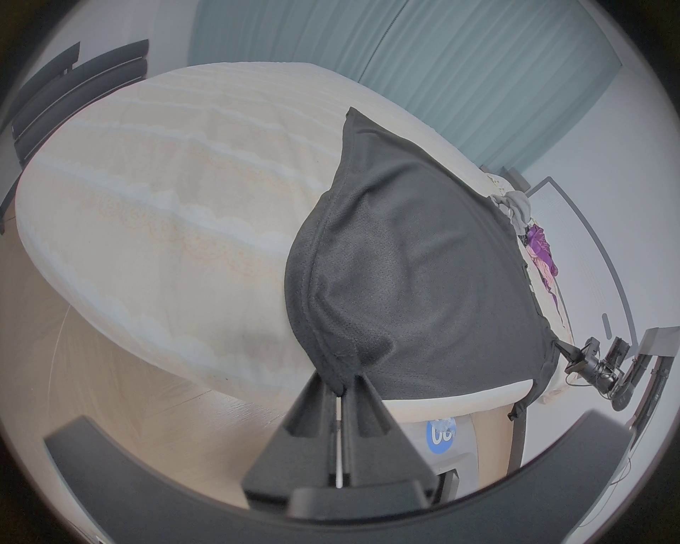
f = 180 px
Measured from the camera, the point at (255, 407) is 39 centimeters away.
Measured from the camera, the point at (443, 405) is 12 centimeters away.
Measured from the camera, the point at (238, 159) is 13 centimeters away.
